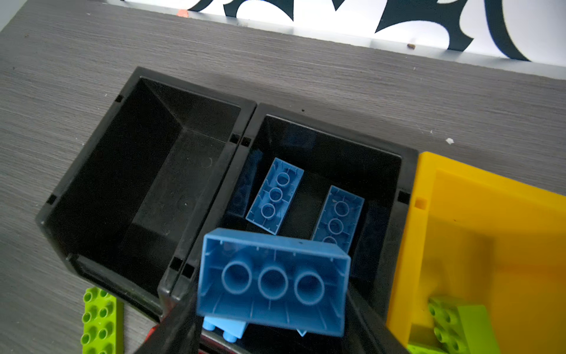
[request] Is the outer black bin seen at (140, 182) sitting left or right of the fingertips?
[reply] Left, as far as I can tell.
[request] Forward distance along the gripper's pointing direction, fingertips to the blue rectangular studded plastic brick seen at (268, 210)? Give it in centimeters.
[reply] About 9 cm, forward only.
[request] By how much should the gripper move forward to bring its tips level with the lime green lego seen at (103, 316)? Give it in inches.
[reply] 2 in along the approach axis.
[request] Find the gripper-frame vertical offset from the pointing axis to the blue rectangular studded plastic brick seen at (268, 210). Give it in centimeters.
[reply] The gripper should go 2 cm down.
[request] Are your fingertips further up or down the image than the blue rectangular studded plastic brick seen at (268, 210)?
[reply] In the image, the fingertips appear further down.
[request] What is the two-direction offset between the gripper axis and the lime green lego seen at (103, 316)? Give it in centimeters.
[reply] Move 16 cm left and 10 cm down.
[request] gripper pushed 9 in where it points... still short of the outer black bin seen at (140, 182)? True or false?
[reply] False
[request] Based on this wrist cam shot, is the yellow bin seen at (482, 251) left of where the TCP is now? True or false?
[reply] False
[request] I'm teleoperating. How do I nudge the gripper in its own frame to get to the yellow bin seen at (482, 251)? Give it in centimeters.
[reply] Move the gripper 19 cm right, 5 cm down and 7 cm forward.
